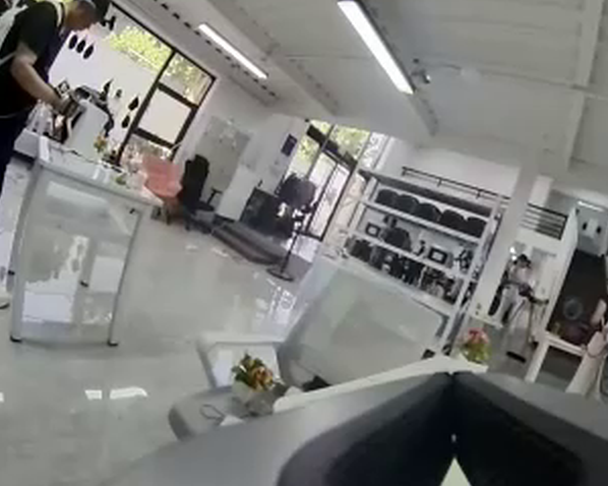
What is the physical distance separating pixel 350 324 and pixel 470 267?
2.376m

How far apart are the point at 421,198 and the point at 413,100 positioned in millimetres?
1257

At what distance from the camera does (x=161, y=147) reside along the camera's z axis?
5.557 m

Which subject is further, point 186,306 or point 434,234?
point 434,234

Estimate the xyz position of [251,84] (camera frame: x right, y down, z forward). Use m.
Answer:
(-1.057, -2.666, 5.216)

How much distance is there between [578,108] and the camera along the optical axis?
1.653m

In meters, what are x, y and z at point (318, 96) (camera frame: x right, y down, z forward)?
(0.103, -2.278, 4.656)

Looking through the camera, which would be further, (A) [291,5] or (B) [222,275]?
(B) [222,275]

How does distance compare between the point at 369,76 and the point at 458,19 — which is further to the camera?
the point at 369,76

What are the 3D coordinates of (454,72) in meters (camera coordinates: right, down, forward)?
(1.379, -1.762, 2.546)

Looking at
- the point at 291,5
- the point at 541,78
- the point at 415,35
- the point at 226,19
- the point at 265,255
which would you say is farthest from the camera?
the point at 265,255

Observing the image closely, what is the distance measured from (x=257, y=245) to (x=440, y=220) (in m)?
3.088

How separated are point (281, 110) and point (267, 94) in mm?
379

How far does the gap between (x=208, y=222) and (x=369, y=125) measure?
3182 mm

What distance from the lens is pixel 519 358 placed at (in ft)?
9.906

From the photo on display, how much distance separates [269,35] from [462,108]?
9.060 feet

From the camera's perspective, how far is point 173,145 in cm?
560.1

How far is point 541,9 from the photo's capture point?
1280 mm

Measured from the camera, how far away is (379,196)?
394.3cm

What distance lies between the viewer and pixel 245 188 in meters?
5.650

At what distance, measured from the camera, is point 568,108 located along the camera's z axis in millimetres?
1948

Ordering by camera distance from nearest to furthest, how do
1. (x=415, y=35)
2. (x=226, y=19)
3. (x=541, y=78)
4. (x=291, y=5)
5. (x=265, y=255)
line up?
(x=541, y=78) → (x=415, y=35) → (x=291, y=5) → (x=226, y=19) → (x=265, y=255)

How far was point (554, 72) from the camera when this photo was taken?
1.708 metres
